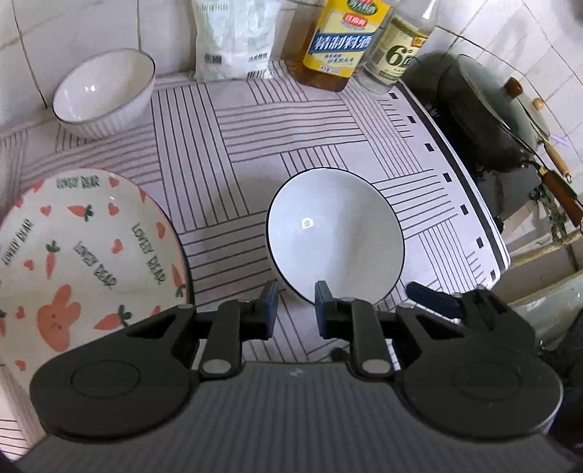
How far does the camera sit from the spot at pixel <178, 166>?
24.9 cm.
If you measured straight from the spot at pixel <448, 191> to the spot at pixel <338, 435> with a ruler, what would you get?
40.0 cm.
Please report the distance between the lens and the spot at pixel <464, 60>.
38.7 cm.
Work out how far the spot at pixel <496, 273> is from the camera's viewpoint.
34.4 cm.
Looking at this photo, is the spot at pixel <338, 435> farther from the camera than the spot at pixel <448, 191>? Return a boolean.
False
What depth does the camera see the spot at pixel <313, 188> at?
19.2 cm.
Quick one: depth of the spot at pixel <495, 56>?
50.0 cm.
